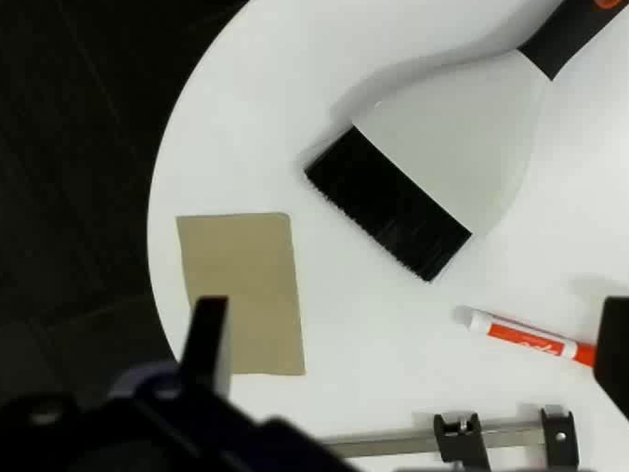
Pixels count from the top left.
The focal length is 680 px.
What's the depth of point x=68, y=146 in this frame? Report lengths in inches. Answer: 50.6
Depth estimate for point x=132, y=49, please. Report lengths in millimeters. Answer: 1209
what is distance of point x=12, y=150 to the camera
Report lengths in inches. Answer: 51.3
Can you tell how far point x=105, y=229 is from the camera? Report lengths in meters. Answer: 1.338
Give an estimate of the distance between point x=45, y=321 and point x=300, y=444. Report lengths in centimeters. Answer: 146.5
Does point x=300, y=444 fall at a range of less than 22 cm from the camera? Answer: Yes
